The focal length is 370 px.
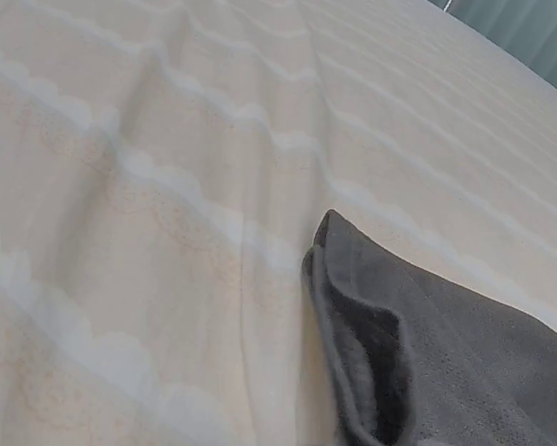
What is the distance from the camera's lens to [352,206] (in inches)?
7.77

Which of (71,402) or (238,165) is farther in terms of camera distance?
(238,165)

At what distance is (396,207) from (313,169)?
5.3cm

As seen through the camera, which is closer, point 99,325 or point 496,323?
point 99,325

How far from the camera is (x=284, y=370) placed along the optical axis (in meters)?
0.120

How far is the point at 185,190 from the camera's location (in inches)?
6.63

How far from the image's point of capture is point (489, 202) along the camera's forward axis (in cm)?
24.8

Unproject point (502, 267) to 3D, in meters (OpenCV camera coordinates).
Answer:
(0.137, 0.026, 0.202)

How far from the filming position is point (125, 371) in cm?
10.6

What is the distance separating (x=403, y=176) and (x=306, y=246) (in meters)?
0.105

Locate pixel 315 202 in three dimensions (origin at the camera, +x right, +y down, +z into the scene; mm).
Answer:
(18, -10, 184)

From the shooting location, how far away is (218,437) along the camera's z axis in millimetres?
99

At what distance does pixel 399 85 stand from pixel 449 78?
0.479 ft

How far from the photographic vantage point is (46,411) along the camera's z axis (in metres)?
0.092

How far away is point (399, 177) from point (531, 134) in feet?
1.120

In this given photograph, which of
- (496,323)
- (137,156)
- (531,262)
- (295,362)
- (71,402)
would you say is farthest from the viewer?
(531,262)

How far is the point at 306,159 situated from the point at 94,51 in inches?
6.08

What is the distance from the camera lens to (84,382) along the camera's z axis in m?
0.101

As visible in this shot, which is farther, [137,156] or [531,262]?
[531,262]

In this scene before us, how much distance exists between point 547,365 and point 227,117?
0.211 m

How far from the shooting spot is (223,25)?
30.4cm

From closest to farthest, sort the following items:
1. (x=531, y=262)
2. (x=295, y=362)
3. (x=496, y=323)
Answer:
1. (x=295, y=362)
2. (x=496, y=323)
3. (x=531, y=262)

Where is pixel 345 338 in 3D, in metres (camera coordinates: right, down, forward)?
(0.022, 0.039, 0.121)
